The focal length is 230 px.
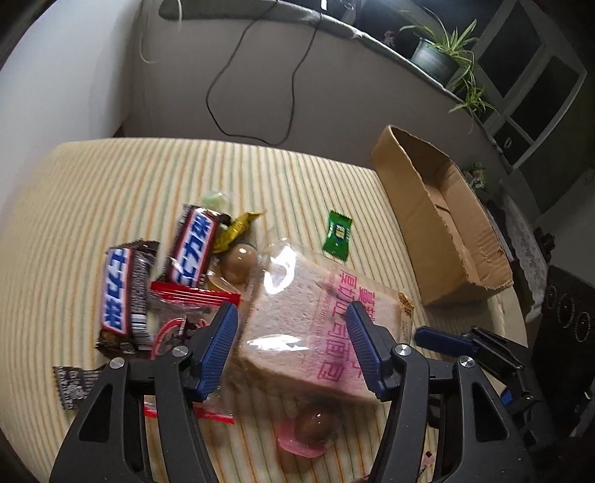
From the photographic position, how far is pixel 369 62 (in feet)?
1.282

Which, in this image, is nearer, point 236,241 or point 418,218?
point 236,241

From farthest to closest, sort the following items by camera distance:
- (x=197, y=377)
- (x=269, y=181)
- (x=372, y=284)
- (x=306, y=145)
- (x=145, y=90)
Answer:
(x=306, y=145) → (x=145, y=90) → (x=269, y=181) → (x=372, y=284) → (x=197, y=377)

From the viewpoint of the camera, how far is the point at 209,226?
0.146m

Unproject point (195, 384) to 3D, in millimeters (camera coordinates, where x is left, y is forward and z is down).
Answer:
(32, 60, 45)

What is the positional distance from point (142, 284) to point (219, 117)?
48.7 centimetres

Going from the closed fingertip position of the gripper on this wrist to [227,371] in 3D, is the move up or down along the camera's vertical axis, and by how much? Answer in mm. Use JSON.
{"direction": "down", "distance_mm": 40}

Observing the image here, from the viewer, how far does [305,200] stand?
0.722 feet

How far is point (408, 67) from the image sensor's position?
394 mm

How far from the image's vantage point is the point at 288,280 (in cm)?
12.5

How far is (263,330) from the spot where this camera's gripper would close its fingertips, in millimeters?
28

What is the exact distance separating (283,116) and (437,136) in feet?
1.707

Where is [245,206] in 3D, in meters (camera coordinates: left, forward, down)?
(0.041, 0.190, -0.035)

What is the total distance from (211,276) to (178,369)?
84mm

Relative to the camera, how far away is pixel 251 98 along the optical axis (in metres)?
0.438

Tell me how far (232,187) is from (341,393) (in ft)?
0.592

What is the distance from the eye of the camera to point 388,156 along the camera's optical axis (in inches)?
10.78

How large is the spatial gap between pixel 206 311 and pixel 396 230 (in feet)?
0.738

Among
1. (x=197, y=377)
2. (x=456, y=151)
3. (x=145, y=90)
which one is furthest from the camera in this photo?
(x=456, y=151)

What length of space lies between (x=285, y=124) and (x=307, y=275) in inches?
20.22

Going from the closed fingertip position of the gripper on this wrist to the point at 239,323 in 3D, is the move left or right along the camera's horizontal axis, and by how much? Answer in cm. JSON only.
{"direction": "left", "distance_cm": 2.8}

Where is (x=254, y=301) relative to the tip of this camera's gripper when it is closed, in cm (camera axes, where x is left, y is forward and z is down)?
(2.0, -1.8, -0.7)

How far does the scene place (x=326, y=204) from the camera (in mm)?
228

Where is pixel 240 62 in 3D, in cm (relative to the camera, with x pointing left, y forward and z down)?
(11.3, 35.5, -38.9)

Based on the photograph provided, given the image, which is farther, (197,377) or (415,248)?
(415,248)

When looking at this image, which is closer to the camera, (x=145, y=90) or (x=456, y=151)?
(x=145, y=90)

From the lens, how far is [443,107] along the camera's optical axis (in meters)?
0.495
